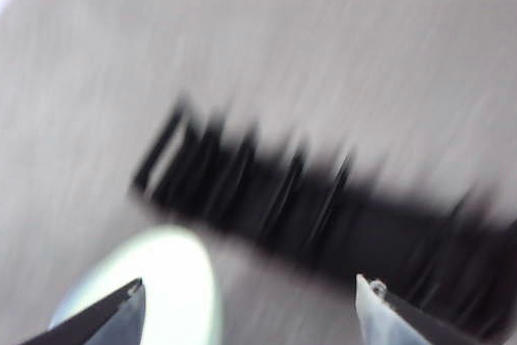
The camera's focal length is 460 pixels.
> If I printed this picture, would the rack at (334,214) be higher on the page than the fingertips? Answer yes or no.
yes
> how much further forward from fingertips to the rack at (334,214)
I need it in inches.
14.0 inches
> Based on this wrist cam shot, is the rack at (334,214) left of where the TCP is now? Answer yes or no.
no
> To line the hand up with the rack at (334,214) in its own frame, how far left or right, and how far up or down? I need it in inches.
right 3.3 inches, down 5.0 inches
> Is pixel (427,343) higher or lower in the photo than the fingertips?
lower
